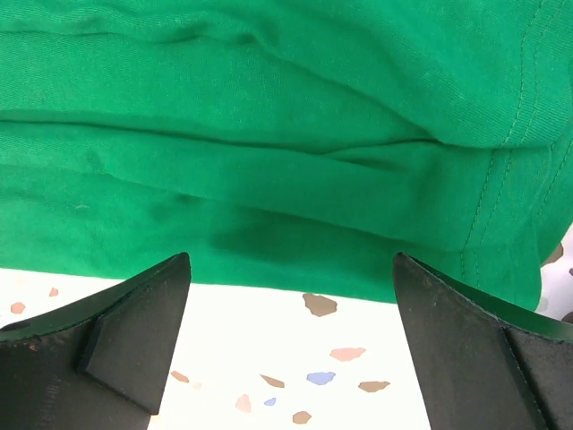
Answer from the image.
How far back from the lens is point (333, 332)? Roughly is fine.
20 centimeters.
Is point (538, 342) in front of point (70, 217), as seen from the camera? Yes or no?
Yes.
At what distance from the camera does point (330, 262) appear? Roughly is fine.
16 centimeters.
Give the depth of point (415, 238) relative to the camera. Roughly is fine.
15 centimeters.
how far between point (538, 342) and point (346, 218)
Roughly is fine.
10 centimeters.
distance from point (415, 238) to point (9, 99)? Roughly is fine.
19 centimeters.
